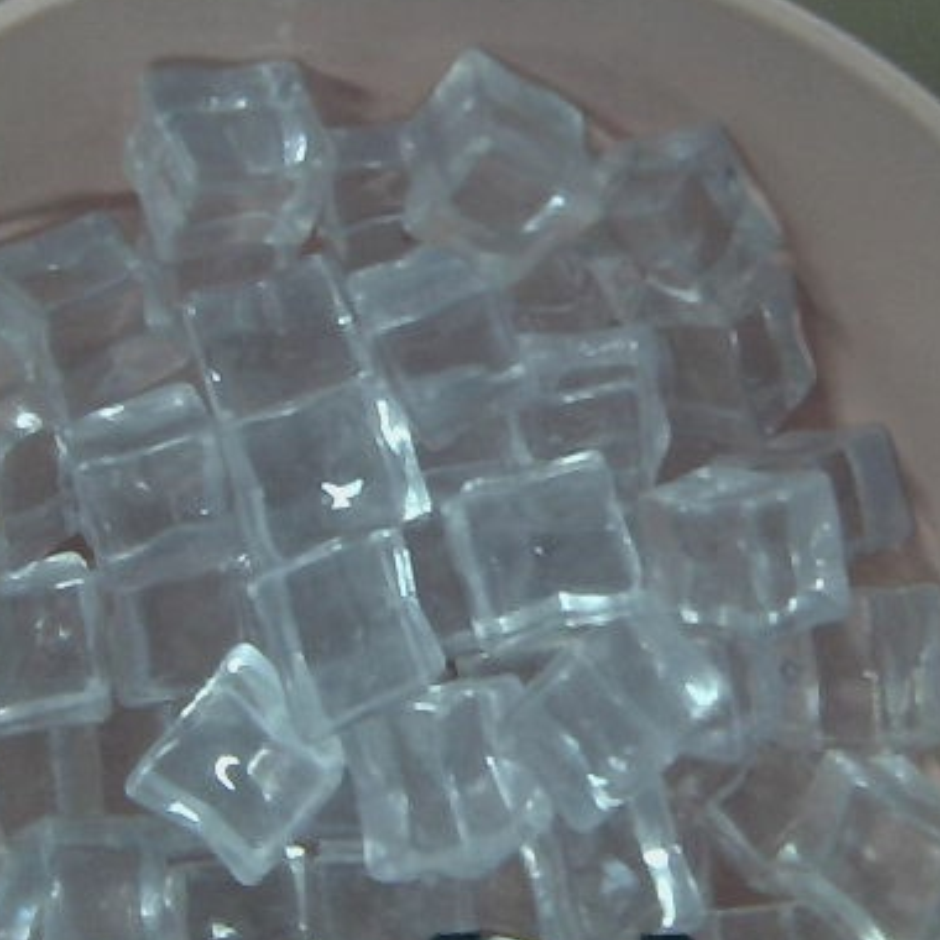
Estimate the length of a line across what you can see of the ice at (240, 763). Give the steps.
True size ≈ 2.4 cm
Edge pixels: (182, 714), (308, 821)
Size in pixels = √((308 − 182)² + (821 − 714)²) = 165 px
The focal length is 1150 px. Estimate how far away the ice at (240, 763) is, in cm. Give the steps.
Distance = focal length × true size ÷ size in pixels = 1150 × 2.4 ÷ 165 = 16.7 cm
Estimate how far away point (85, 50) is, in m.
0.148
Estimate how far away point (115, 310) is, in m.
0.169
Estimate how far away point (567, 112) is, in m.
0.166
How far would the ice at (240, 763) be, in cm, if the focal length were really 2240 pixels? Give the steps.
Distance = focal length × true size ÷ size in pixels = 2240 × 2.4 ÷ 165 = 32.6 cm
